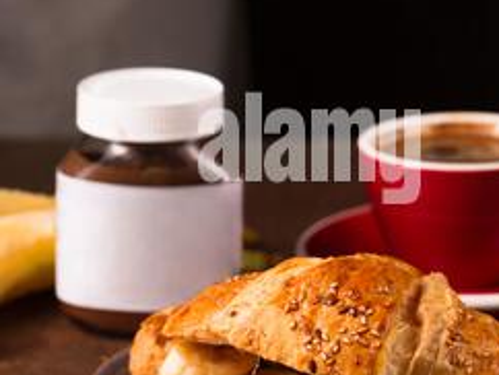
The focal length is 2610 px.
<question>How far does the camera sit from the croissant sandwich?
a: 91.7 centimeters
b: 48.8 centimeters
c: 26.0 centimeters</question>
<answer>a</answer>
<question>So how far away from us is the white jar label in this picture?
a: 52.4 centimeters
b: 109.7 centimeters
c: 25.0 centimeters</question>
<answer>b</answer>
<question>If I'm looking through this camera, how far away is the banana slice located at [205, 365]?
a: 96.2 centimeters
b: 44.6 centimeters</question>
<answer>a</answer>
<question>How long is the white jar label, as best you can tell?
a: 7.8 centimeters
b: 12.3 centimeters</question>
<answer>a</answer>
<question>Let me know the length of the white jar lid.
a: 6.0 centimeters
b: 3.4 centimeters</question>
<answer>a</answer>
